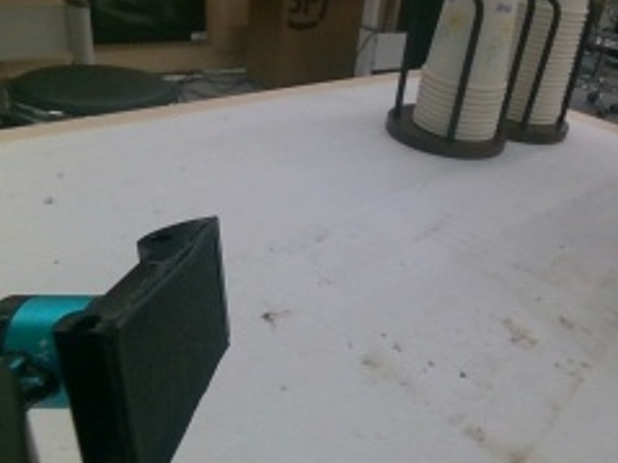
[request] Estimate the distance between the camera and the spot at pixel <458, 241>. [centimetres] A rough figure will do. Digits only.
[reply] 33
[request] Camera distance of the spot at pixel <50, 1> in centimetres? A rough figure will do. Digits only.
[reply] 192
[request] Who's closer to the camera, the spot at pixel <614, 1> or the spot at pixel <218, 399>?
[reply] spot at pixel <218, 399>
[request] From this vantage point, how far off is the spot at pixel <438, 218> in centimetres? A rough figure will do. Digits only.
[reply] 35
